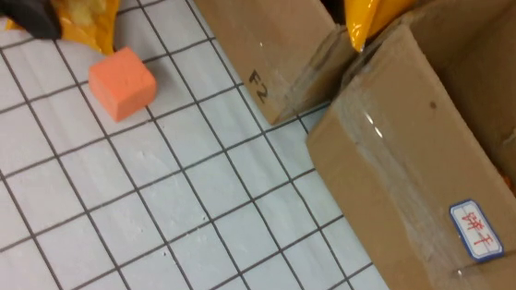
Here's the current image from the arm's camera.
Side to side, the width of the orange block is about 45 millimetres.
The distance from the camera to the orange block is 414 millimetres.
